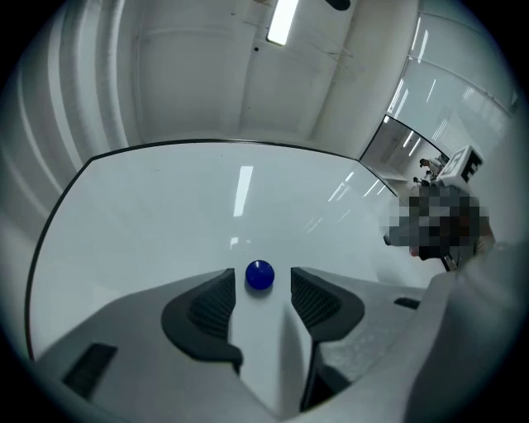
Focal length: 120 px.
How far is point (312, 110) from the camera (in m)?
2.046
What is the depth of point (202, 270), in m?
0.116
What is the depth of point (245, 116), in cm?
173.5
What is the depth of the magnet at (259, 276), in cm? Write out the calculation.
Actual size ≈ 2.9 cm
Opposite edges: (259, 260), (259, 290)
Size in pixels = 290 - 260 = 30 px
Depth = focal length × actual size / size in pixels = 120 × 2.9 / 30 = 11.6 cm
